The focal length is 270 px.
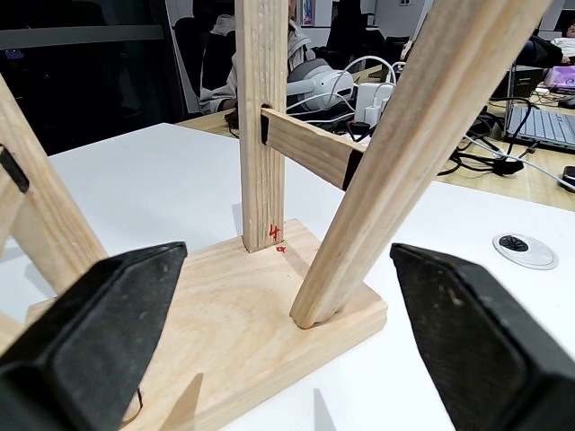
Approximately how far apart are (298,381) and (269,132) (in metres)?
0.178

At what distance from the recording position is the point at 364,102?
584mm

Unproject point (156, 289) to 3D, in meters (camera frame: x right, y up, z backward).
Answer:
(-0.038, -0.017, -0.079)

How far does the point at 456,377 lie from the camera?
6.4 cm

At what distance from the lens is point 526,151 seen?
53.0 cm

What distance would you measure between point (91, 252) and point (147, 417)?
9.4 cm

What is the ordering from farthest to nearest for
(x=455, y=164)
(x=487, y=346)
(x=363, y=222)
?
(x=455, y=164)
(x=363, y=222)
(x=487, y=346)

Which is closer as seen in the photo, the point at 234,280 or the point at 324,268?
the point at 324,268

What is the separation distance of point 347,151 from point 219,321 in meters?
0.141

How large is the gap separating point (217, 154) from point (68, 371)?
1.657 feet

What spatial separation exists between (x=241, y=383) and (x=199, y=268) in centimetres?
10.8

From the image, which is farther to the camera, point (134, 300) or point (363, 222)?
point (363, 222)

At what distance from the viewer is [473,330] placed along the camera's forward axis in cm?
5.8

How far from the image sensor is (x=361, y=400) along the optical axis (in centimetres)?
17.5

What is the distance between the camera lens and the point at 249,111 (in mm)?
200

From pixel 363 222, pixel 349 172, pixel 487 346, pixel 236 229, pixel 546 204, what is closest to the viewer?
pixel 487 346

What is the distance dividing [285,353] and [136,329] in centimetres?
12.2

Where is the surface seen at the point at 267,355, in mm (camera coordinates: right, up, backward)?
(-13, -78, -172)

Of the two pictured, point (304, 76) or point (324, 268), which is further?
point (304, 76)

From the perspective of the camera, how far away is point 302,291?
177 mm

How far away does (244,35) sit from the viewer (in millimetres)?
177

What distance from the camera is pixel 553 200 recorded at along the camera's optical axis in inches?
15.45

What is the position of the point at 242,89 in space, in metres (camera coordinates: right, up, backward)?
(-0.033, 0.102, -0.197)
